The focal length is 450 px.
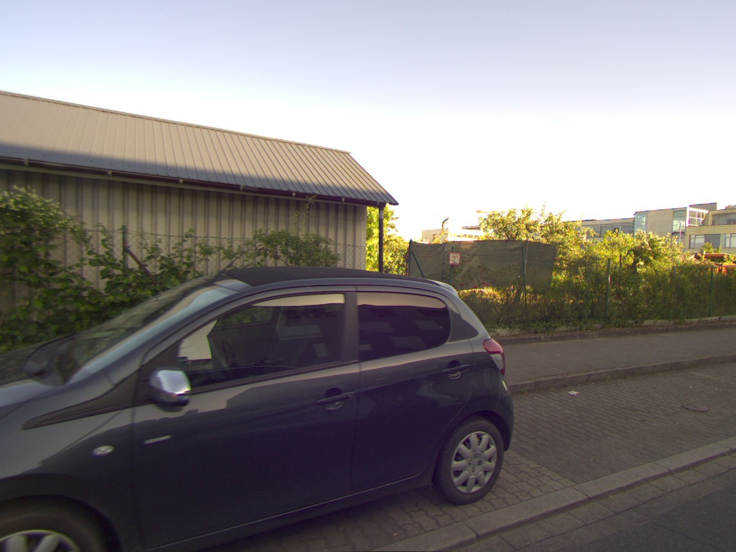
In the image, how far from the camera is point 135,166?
5.85 m

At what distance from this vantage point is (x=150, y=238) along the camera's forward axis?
20.7ft

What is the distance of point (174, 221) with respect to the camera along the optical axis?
6.44m

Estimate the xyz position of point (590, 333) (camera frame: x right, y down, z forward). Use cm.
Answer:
(445, 111, 877)

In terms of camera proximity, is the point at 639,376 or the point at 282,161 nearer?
the point at 639,376

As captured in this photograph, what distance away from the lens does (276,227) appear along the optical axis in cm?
700

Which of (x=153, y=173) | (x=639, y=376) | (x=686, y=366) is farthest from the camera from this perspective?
(x=686, y=366)

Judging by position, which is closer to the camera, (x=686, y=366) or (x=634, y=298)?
(x=686, y=366)

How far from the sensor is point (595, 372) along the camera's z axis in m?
6.09

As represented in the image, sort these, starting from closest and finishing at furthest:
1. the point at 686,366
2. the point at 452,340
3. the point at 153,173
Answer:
the point at 452,340 → the point at 153,173 → the point at 686,366

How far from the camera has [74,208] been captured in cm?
595

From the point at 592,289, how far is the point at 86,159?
901 centimetres

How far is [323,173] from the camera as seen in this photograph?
7515mm

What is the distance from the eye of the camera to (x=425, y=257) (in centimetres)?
804

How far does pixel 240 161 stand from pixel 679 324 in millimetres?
10321

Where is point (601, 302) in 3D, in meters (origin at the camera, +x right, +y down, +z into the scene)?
(5.06, 0.56, 9.47)

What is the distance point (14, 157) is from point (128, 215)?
4.25ft

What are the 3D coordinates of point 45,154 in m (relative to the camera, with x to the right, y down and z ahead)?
(-3.68, -1.34, 5.45)

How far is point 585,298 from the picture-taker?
913cm

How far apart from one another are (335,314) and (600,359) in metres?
5.43

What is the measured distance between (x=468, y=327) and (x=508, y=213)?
10253 mm

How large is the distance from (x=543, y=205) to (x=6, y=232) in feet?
36.1

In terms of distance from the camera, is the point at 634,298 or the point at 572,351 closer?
the point at 572,351
